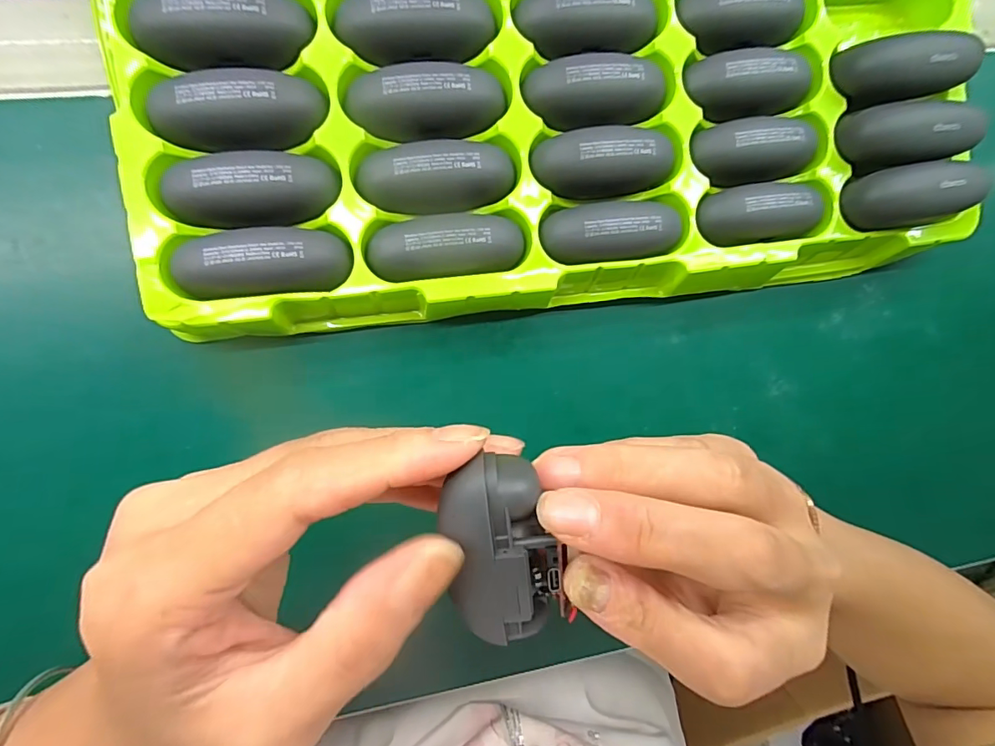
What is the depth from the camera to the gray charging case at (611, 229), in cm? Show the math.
Edges: (540, 237), (683, 225)
Physical span across the line of sight ~ 6.6 cm
Apparent span = sqrt((683 - 540)**2 + (237 - 225)**2) = 144 px
Focal length ~ 480 px
Distance = focal length * physical span / apparent span = 480 * 6.6 / 144 = 22.0 cm
